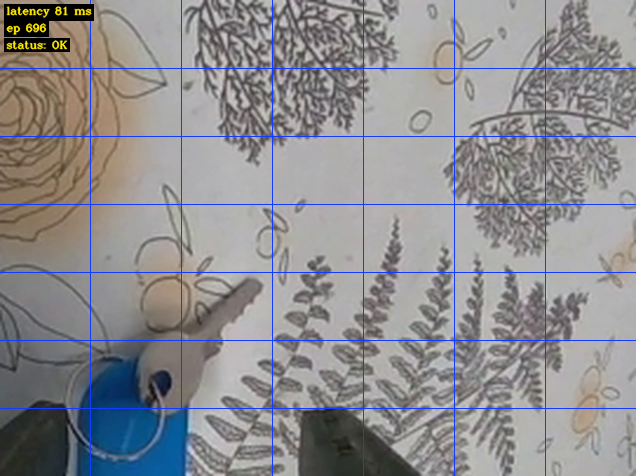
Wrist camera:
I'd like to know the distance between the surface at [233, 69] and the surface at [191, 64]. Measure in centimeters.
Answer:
0.9 cm.
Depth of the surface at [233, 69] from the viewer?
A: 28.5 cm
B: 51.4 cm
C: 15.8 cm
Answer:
C
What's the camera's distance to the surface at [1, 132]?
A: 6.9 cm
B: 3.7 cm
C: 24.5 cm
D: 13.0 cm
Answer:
D
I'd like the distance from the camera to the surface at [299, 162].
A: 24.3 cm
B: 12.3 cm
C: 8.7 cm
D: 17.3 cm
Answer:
D
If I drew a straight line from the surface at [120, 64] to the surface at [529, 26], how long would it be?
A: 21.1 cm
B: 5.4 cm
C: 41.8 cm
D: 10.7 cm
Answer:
D
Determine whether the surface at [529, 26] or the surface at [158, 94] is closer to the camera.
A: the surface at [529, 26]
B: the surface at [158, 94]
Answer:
B
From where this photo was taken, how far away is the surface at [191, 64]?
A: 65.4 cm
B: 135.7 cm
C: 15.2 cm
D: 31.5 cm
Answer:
C
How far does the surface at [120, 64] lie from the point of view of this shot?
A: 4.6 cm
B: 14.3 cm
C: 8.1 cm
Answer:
B
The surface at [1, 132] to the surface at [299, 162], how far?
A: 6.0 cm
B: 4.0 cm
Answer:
A
